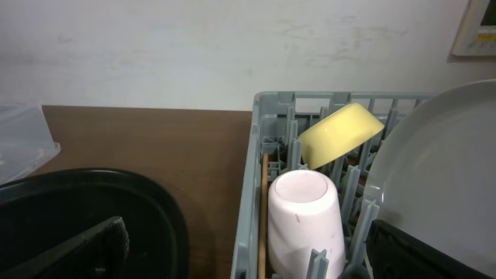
Query: how far sideways is the pink cup near (304, 216) from the tool tip
(Unit: mm)
Result: Right 46 millimeters
Query: Along the line the hand is pointing, how far ahead of the fingertips does the pink cup near (304, 216) lie, in mm?
Result: 84 millimeters
